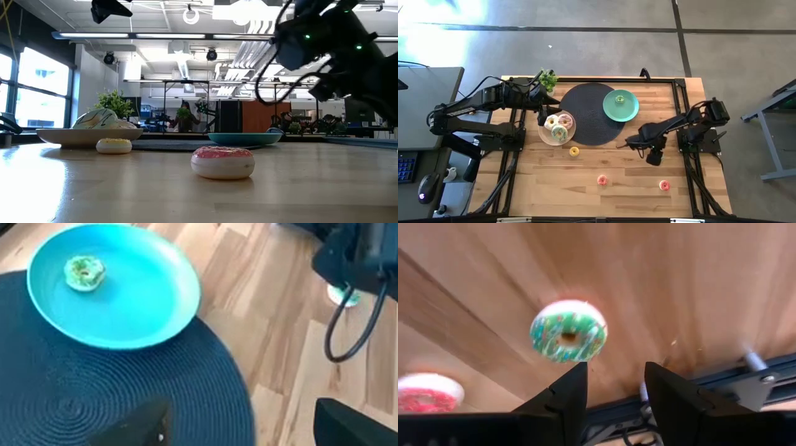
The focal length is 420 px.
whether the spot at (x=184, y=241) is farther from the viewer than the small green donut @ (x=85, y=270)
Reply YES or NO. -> YES
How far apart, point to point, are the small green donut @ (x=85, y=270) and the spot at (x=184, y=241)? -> around 17.5 cm
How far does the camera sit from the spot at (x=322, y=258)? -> around 48.3 cm
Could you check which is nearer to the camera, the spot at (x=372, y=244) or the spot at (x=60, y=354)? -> the spot at (x=372, y=244)
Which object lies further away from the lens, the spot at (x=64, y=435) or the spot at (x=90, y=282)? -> the spot at (x=90, y=282)
